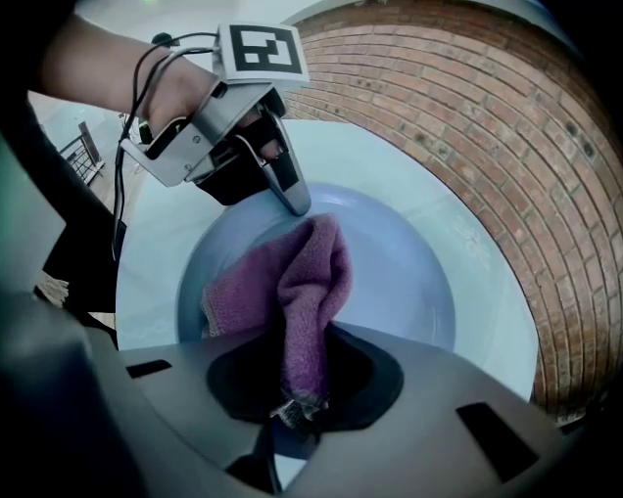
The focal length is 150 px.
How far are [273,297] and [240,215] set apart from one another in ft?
0.27

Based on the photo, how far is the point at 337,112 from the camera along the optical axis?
627mm

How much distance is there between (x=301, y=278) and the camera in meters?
0.10

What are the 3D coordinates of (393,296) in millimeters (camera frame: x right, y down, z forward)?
(86, 51, 141)

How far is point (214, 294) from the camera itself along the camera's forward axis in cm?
9.4

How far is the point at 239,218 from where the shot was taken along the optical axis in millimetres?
130

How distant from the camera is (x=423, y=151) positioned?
397mm

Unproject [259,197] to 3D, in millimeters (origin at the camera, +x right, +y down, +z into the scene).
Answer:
(-53, -52, 140)

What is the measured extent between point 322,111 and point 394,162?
707 mm

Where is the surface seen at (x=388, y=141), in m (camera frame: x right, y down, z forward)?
(0.323, -0.448, 0.494)

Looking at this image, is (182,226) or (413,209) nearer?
(182,226)

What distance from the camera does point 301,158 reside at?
0.902 feet

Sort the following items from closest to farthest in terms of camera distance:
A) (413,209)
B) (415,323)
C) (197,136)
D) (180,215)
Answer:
(197,136), (415,323), (180,215), (413,209)

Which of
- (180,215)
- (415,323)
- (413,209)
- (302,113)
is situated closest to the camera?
(415,323)

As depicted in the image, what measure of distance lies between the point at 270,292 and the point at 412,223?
0.788 ft

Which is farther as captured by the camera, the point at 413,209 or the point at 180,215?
the point at 413,209

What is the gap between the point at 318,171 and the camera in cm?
25.5

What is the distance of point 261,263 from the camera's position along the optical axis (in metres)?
0.11

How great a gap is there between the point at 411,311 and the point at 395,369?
119 mm

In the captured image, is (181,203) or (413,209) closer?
(181,203)

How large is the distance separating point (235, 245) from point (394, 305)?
0.17 m

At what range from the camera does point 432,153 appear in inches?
14.73

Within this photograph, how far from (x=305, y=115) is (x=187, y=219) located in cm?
116.3
